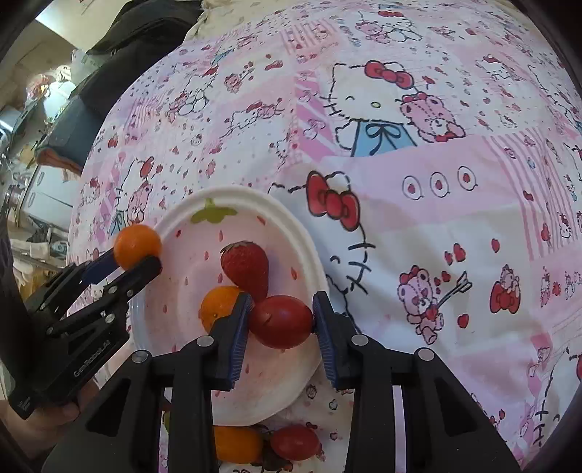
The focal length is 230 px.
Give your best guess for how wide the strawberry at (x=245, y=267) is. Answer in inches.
1.6in
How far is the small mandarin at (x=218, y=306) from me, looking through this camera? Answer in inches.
5.7in
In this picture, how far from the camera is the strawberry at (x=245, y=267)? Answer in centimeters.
15.3cm
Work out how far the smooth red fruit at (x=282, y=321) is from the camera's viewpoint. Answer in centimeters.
9.8cm
